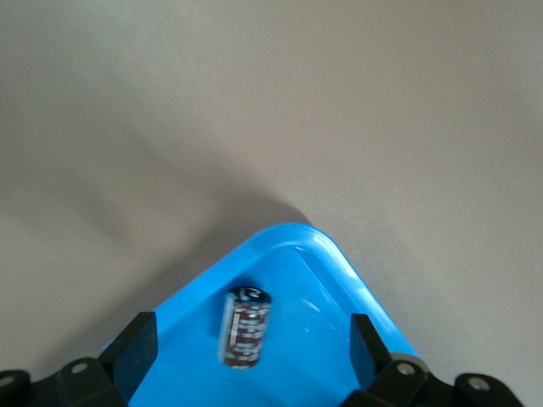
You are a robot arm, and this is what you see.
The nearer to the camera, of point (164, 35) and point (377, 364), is point (377, 364).
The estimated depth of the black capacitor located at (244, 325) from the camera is 204 millimetres.
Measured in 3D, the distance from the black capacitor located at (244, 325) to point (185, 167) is 107 millimetres.
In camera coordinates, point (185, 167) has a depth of 213 millimetres.
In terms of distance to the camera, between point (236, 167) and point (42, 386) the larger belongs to point (236, 167).
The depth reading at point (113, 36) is 196 millimetres.
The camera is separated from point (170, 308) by 194 millimetres.
